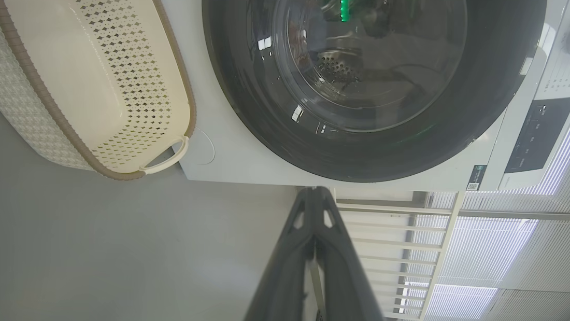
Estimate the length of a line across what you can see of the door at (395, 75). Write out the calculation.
Actual size ≈ 43.5 cm
Endpoints: (215, 75), (518, 75)
Size in the image = 518 − 215 = 303 px
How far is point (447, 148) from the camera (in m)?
0.408
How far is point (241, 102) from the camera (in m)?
0.410
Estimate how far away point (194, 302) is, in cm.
65.4
